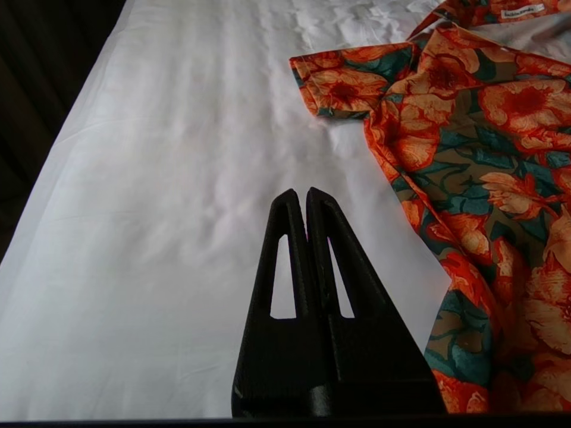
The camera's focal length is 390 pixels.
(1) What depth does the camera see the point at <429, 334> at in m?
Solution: 0.283m
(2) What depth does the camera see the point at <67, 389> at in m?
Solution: 0.236m
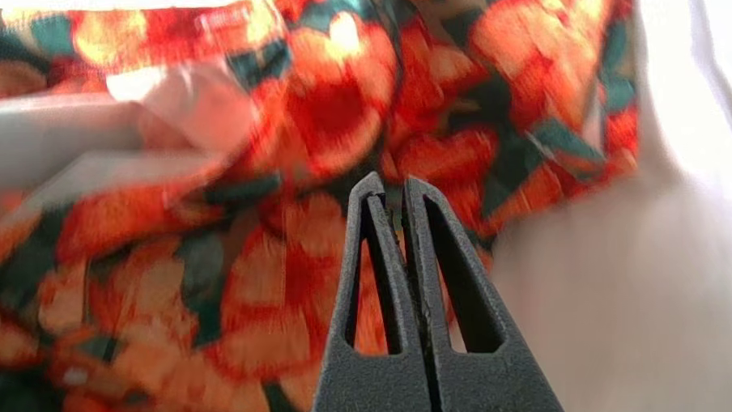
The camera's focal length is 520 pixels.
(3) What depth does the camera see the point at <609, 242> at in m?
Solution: 0.272m
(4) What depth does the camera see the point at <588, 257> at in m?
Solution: 0.276m
